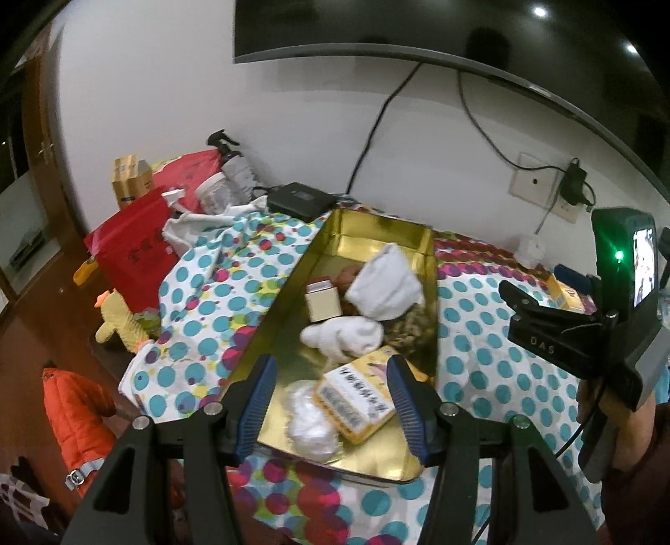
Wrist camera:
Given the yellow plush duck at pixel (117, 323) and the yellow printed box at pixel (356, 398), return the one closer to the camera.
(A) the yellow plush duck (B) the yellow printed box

B

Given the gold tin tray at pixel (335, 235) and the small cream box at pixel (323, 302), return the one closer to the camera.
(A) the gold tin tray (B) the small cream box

B

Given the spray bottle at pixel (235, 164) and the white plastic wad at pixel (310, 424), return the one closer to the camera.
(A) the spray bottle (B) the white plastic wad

B

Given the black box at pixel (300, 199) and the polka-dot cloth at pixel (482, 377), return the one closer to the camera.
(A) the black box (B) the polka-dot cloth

B

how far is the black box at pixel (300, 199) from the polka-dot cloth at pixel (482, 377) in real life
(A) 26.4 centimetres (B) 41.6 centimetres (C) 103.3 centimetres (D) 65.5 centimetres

B

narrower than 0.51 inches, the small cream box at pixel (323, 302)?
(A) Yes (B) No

B

